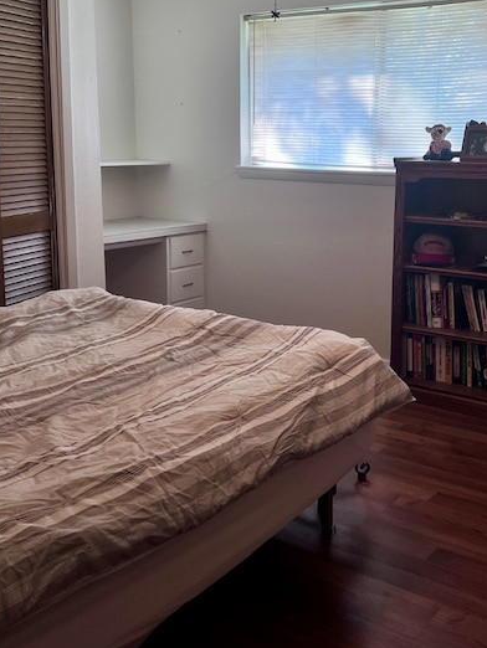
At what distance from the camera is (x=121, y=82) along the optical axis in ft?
15.4

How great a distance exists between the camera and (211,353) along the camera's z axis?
2.31m

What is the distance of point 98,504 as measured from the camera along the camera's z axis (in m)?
1.44

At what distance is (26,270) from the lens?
3502 millimetres

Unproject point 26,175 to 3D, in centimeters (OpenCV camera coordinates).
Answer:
(-104, -72, 343)

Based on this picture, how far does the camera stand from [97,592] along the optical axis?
1.43 m

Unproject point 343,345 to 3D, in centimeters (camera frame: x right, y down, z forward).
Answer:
(32, 7, 227)

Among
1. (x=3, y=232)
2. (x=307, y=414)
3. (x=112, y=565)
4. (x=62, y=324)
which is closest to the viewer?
(x=112, y=565)

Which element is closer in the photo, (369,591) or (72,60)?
(369,591)

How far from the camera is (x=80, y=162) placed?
3.63 m

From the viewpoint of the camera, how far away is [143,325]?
2550mm

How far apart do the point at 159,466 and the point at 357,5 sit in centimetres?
311

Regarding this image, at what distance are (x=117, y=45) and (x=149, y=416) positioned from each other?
11.6 ft

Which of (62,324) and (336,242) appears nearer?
(62,324)

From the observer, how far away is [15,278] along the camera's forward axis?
3.44m

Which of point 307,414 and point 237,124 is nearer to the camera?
point 307,414

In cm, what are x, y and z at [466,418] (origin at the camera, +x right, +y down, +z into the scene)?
(108, 46, 342)

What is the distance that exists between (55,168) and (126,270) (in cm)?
116

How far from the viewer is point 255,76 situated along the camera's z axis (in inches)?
170

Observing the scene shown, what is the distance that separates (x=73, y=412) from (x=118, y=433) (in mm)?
223

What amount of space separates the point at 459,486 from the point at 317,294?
5.67 ft

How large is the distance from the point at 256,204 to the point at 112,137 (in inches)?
44.3

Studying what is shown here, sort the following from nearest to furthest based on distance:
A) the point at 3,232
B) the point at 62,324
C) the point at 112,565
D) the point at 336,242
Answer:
the point at 112,565
the point at 62,324
the point at 3,232
the point at 336,242
